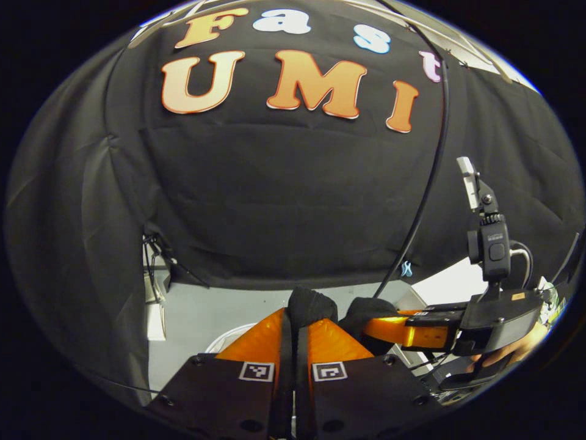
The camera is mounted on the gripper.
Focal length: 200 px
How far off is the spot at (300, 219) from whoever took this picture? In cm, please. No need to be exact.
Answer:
89 centimetres
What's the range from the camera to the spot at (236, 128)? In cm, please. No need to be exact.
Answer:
62 centimetres
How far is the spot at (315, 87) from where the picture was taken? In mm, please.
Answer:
531 millimetres
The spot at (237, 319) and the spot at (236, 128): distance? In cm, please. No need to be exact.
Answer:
124 centimetres
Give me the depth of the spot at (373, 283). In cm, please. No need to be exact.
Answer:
137 centimetres
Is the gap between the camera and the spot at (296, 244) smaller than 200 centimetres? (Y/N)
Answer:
Y
